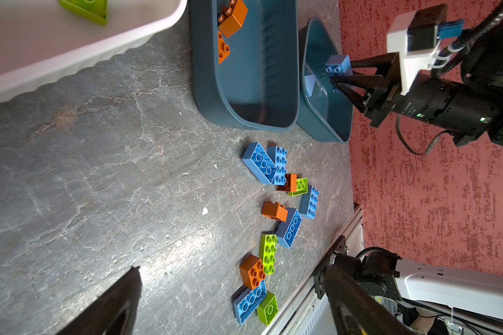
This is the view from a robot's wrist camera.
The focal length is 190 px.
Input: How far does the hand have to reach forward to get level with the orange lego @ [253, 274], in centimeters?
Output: 12.8 cm.
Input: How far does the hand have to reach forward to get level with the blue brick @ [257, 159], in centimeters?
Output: 21.7 cm.
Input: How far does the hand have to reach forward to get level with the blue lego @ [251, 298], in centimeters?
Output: 12.7 cm.
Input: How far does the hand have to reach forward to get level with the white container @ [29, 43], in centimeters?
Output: 11.2 cm.
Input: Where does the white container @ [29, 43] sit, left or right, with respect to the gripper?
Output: Left.
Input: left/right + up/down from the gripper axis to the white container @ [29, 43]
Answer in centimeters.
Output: Left: 15.4 cm, then up: 10.3 cm.
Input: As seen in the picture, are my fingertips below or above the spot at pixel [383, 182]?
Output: Below.
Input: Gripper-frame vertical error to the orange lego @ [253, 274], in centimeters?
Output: Down: 17.5 cm.
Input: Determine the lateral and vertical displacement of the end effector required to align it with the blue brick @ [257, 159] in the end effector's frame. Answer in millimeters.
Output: Right: 41 mm, then down: 37 mm.
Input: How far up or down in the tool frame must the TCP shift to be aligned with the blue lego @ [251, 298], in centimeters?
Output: Down: 22.7 cm.
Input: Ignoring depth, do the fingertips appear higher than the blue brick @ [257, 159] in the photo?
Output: No.
